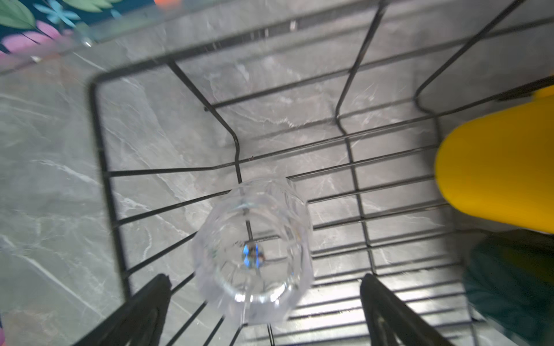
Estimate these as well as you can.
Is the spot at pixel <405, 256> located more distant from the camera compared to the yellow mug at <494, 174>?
yes

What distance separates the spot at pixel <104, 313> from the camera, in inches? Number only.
9.2

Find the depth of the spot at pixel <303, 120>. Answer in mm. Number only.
209

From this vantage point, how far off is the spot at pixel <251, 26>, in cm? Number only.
21.5

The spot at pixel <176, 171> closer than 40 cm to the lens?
yes

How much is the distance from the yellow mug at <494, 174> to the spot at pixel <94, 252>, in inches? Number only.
14.9

